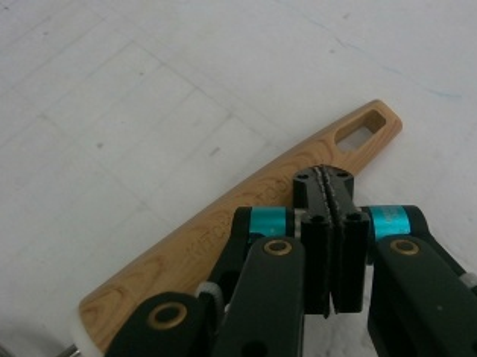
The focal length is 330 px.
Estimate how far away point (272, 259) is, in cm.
6.5
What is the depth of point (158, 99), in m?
0.134
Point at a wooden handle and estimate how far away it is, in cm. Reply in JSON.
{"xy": [172, 268], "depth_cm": 8.3}
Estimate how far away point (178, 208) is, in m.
0.119
